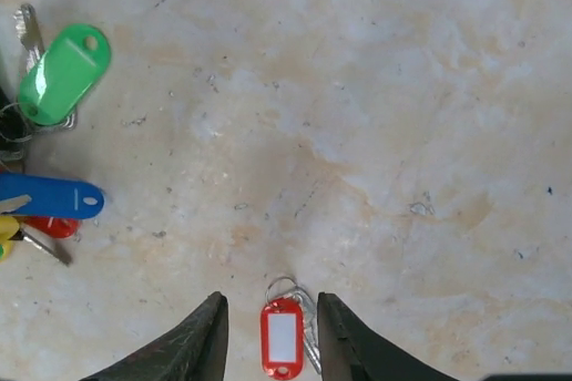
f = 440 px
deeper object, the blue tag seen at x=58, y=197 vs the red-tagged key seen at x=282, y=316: red-tagged key
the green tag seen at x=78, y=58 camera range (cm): 18.5
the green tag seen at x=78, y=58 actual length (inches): 2.0
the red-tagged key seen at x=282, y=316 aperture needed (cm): 2.2
